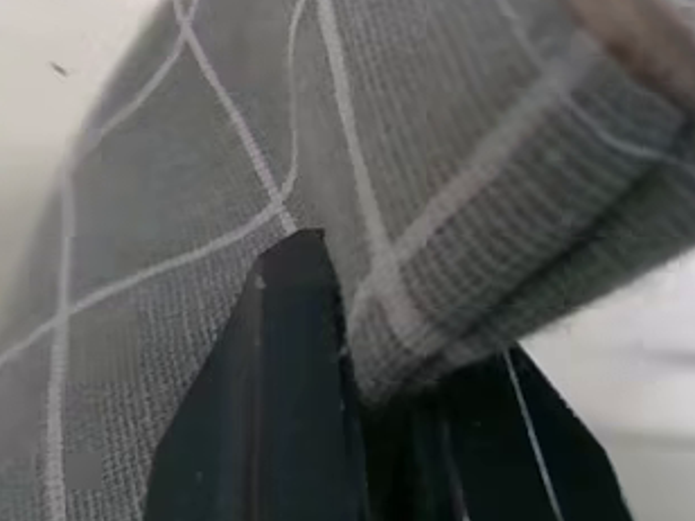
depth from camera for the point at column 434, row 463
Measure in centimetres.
Looks like 6.3 centimetres.

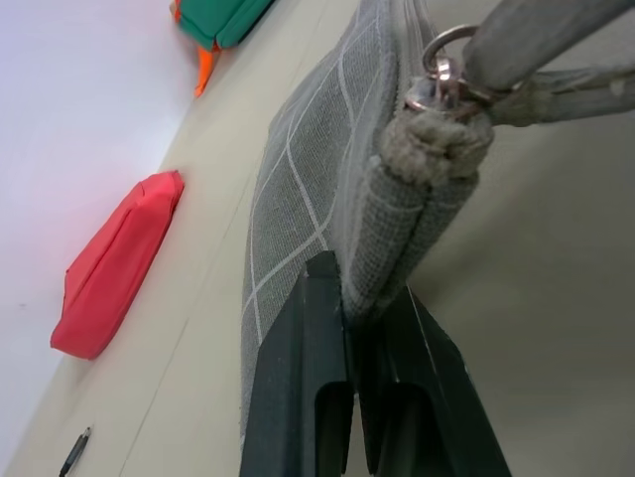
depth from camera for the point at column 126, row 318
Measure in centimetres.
Looks like 42.1 centimetres.

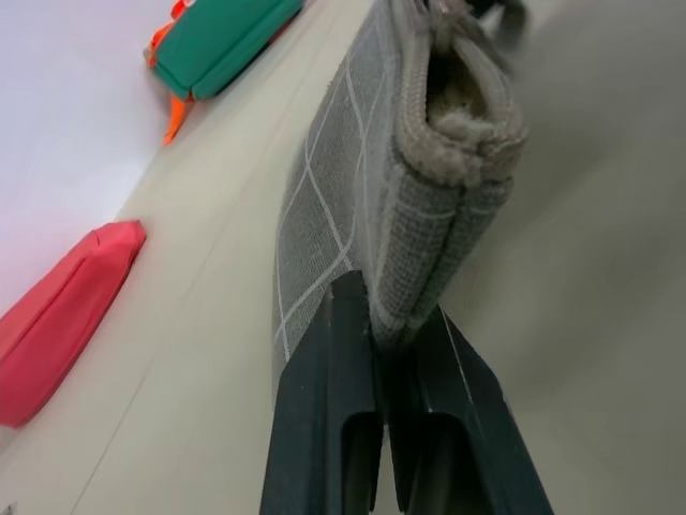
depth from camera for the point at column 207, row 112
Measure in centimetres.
Looks like 59.8 centimetres.

